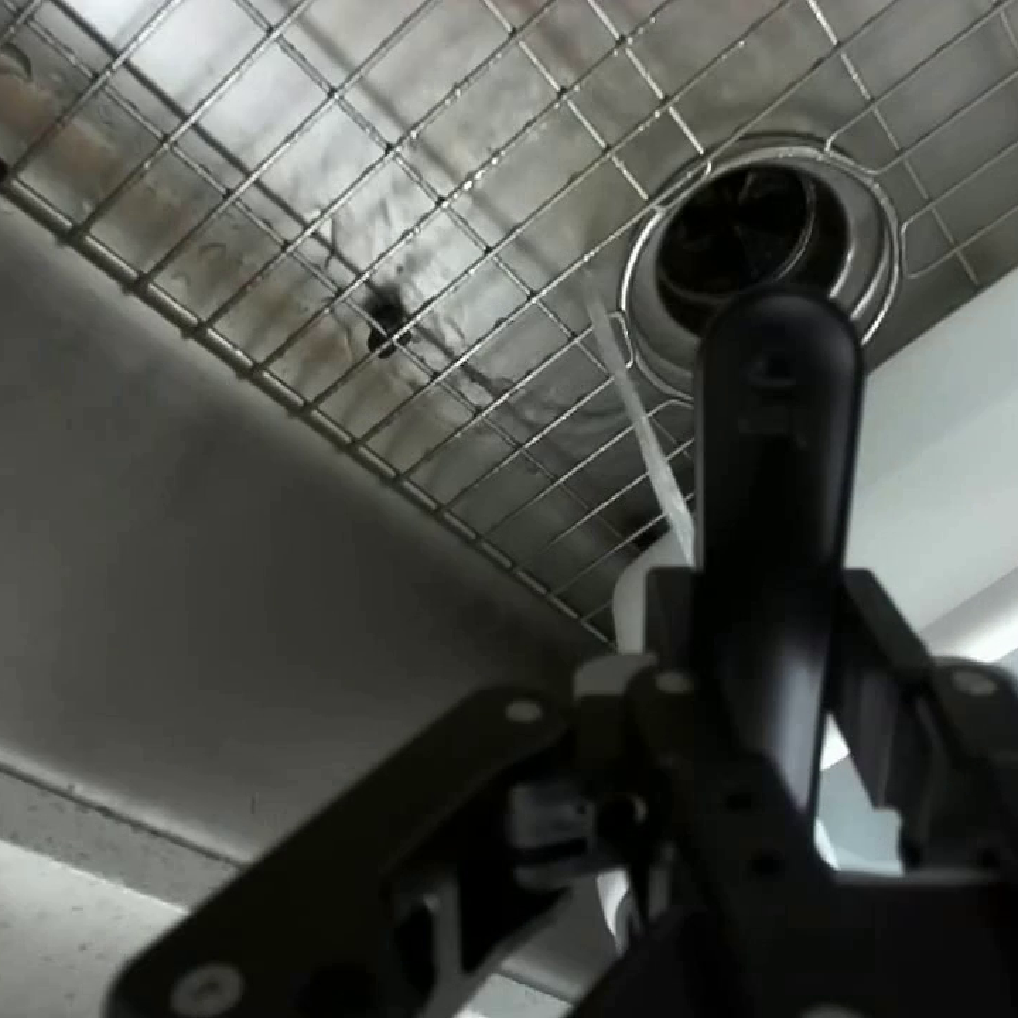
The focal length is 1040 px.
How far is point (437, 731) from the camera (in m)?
0.114
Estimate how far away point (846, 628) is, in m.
0.145
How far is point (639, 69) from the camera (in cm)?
37.1
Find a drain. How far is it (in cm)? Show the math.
Location: (775, 217)
Edges: (620, 300), (893, 212)
Size in the image = sqrt((893 - 620)^2 + (300 - 212)^2) = 287 px
True size: about 11.8 cm
Distance from the camera = focal length * true size / size in the image = 1040 * 11.8 / 287 = 42.8 cm
